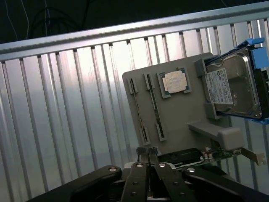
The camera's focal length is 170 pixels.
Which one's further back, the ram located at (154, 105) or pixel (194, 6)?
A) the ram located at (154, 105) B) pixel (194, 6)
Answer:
B
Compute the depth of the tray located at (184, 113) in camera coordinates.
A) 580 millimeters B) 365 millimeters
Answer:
B
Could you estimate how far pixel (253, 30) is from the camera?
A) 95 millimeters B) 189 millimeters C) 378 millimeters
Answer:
C
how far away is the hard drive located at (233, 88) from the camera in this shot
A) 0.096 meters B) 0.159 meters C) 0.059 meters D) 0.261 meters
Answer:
D
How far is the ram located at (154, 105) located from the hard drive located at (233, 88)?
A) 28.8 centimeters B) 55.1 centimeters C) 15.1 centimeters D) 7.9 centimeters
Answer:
C
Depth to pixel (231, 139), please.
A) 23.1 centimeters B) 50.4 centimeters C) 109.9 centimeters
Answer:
A
